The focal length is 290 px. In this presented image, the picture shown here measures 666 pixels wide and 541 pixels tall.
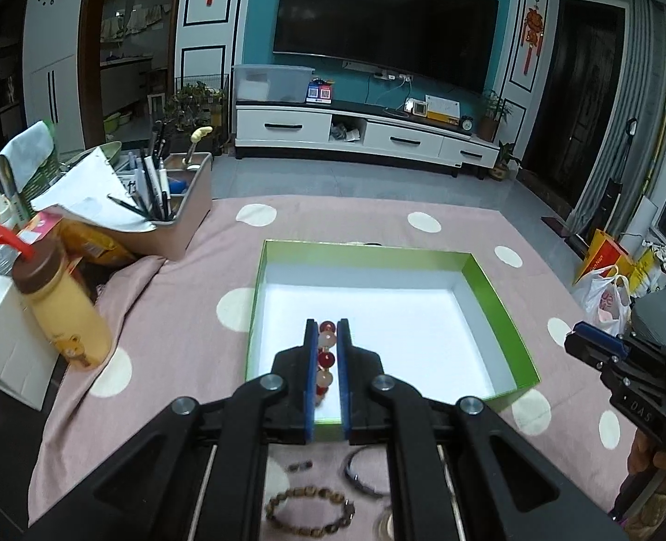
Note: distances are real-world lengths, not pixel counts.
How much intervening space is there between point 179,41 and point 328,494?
2.253 m

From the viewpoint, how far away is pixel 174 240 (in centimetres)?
34.3

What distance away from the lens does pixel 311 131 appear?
1.635m

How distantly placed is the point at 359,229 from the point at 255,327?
0.293m

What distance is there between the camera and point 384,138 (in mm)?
1745

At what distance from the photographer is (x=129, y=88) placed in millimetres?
2092

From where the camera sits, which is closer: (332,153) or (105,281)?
(105,281)

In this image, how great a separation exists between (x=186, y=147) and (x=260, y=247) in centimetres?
141.7

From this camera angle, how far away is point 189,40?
4.094 ft

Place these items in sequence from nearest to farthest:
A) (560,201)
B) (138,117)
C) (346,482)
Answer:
(346,482) → (560,201) → (138,117)

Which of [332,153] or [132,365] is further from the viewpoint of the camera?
[332,153]

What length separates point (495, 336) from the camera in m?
0.295

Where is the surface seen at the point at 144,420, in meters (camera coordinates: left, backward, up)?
(0.178, -0.201, -0.147)

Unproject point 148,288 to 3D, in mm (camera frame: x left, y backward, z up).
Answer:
(241, -318, -27)

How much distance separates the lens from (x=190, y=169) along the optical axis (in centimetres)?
38.5

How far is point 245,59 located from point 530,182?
9.175 ft

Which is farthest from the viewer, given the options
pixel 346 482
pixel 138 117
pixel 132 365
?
pixel 138 117

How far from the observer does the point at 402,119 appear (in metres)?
1.678

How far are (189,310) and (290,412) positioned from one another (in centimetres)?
29.2

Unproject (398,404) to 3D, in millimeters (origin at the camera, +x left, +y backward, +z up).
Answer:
(-17, -66, -35)

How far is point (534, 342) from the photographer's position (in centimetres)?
34.4

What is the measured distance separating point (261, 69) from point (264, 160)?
60.1cm

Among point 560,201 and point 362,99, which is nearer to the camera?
point 362,99
